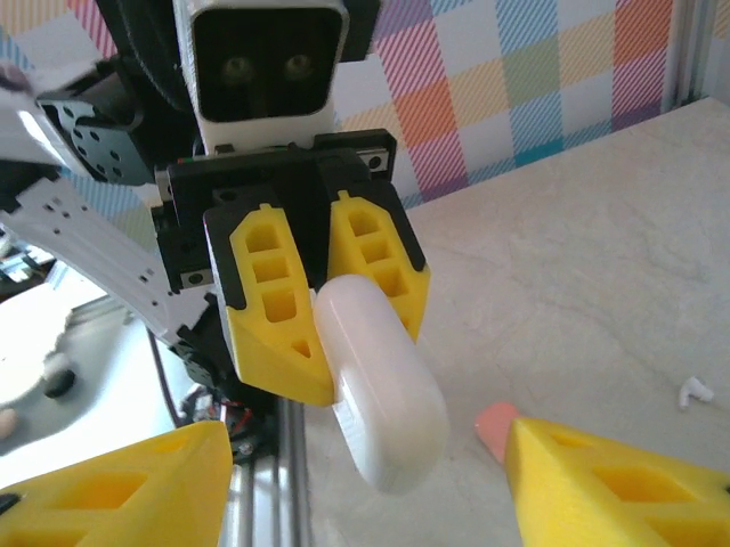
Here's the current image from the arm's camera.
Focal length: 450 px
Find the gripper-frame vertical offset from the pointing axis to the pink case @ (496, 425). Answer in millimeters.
Down: 242 millimetres
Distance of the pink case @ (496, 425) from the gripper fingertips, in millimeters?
Approximately 370 millimetres
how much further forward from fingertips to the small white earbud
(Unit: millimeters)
Approximately 241 millimetres
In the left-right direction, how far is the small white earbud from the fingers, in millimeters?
Right: 294 millimetres
